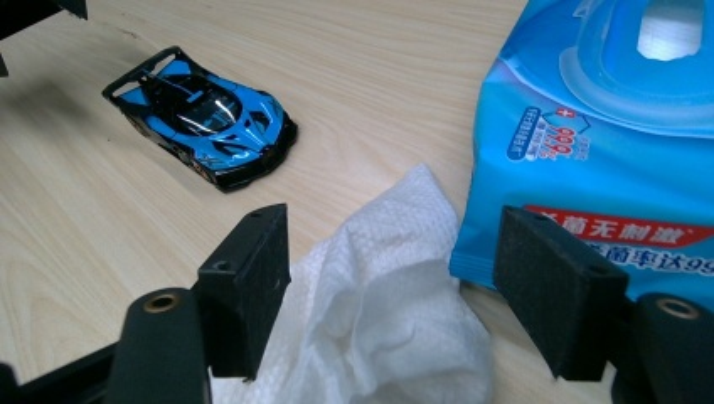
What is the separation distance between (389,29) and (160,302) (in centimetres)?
30.4

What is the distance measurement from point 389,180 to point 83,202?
206mm

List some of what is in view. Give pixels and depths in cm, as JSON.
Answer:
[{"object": "wipe", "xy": [379, 295], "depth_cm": 16.8}]

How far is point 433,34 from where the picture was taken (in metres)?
0.30

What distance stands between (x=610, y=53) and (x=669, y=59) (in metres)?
0.02

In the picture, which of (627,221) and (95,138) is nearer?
(627,221)

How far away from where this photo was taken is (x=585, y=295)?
65mm

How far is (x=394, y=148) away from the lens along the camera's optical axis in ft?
0.74

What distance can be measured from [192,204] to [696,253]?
23.4cm

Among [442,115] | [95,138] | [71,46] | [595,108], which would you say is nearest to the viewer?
[595,108]

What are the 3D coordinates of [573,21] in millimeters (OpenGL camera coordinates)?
(105, 87, -175)

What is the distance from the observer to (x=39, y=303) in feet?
0.65

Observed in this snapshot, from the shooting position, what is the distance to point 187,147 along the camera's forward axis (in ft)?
0.73

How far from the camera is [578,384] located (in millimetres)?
125

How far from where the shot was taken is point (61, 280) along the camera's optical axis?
8.12 inches

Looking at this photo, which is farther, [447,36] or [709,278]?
[447,36]

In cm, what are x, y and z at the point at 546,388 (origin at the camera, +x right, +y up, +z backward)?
(7.0, -6.9, -13.4)

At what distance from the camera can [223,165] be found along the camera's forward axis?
21.6 centimetres
